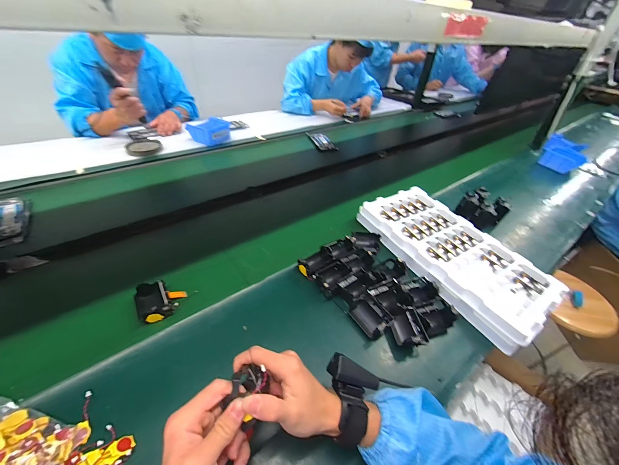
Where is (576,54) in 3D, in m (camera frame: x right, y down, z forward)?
(1.583, -1.058, 1.555)

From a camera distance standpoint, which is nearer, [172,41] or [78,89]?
[78,89]

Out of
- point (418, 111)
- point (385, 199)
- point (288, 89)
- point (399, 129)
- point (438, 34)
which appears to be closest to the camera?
point (438, 34)

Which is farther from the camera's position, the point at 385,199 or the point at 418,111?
the point at 418,111

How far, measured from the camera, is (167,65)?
3.756 ft

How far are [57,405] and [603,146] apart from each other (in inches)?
97.31

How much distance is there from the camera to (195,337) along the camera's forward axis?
445mm

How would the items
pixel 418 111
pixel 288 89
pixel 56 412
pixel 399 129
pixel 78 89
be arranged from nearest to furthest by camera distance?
1. pixel 56 412
2. pixel 78 89
3. pixel 288 89
4. pixel 418 111
5. pixel 399 129

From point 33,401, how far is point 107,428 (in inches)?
4.21

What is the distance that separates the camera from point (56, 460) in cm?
30.7

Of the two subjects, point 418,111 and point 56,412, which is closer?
point 56,412

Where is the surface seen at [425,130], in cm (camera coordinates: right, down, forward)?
(79.8, -70.4, 180.3)

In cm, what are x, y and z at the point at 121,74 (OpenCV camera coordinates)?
(-76.1, -63.8, 106.0)

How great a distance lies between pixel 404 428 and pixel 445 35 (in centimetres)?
61.6

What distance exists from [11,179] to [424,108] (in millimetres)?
1996

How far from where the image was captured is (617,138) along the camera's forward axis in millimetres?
1463

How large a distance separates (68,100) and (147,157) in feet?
1.202

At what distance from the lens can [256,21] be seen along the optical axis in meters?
0.278

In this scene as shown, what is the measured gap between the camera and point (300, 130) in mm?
1161

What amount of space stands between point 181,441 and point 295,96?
145.8 cm

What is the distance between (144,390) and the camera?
0.380m

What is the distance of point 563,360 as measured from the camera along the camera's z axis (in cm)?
119.2

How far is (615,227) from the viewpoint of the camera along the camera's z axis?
1091 millimetres
